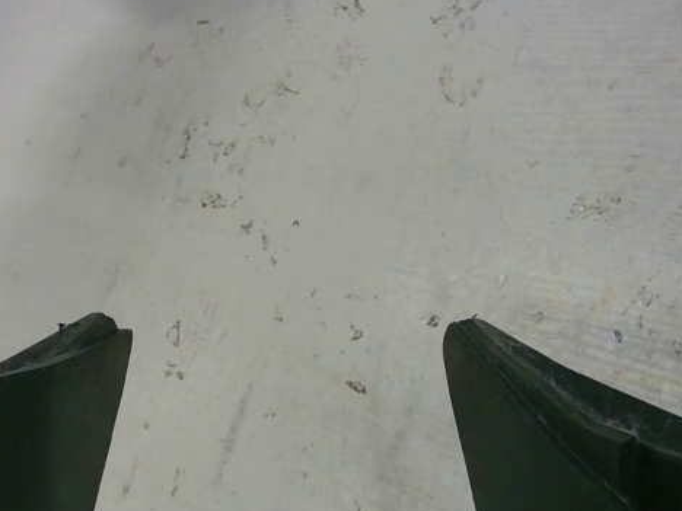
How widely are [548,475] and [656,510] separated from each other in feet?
0.09

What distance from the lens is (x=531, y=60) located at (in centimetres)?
28.3

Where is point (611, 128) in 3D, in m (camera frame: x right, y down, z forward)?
(0.106, -0.050, 0.256)

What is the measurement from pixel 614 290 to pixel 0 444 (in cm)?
21.2

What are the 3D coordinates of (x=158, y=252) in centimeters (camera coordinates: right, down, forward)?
(-11.1, -0.2, 37.7)

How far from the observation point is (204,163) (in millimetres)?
377

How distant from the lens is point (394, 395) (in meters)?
0.27

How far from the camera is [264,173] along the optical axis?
349 mm

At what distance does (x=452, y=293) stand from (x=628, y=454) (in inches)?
7.73

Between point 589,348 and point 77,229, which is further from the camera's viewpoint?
point 77,229

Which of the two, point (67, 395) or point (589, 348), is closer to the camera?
point (67, 395)

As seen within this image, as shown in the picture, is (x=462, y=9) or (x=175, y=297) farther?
(x=175, y=297)

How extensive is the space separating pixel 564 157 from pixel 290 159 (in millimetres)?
142

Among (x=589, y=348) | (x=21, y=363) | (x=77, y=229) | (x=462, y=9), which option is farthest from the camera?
(x=77, y=229)

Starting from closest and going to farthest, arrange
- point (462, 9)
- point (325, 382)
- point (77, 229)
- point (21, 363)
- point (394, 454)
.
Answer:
point (21, 363)
point (394, 454)
point (325, 382)
point (462, 9)
point (77, 229)

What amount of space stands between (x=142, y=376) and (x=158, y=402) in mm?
22

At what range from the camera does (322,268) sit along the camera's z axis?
12.16 inches

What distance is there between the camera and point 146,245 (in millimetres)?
384

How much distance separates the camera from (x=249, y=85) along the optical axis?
0.38 meters

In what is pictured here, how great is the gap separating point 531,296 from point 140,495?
0.735ft

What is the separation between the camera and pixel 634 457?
7.3cm

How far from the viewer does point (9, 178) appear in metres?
0.50

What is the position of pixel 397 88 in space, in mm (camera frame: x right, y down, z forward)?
(27, -84, 318)
